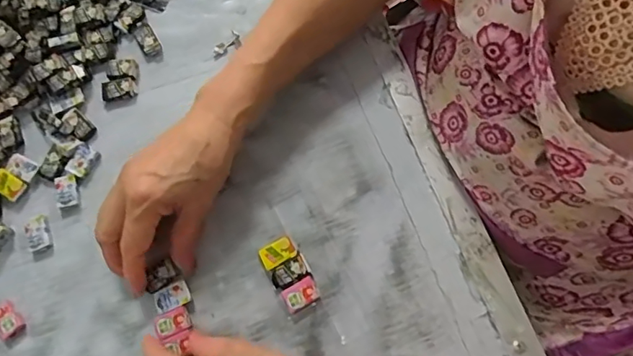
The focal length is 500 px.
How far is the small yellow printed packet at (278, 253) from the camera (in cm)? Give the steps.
Endpoints: (261, 264), (296, 245)
Actual size ≈ 3.1 cm
Size in the image = √((296 - 261)² + (264 - 245)²) = 40 px
Depth = focal length × actual size / size in the image = 500 × 3.1 / 40 = 38.8 cm
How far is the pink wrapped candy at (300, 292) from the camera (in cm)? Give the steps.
Endpoints: (284, 303), (317, 286)
Actual size ≈ 2.8 cm
Size in the image = √((317 - 284)² + (303 - 286)²) = 37 px
Depth = focal length × actual size / size in the image = 500 × 2.8 / 37 = 37.8 cm
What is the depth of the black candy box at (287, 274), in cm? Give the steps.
Endpoints: (272, 283), (306, 263)
Actual size ≈ 3.0 cm
Size in the image = √((306 - 272)² + (283 - 263)²) = 39 px
Depth = focal length × actual size / size in the image = 500 × 3.0 / 39 = 38.5 cm
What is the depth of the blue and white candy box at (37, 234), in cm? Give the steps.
Endpoints: (33, 217), (44, 252)
Actual size ≈ 3.0 cm
Size in the image = √((44 - 33)² + (252 - 217)²) = 37 px
Depth = focal length × actual size / size in the image = 500 × 3.0 / 37 = 40.5 cm
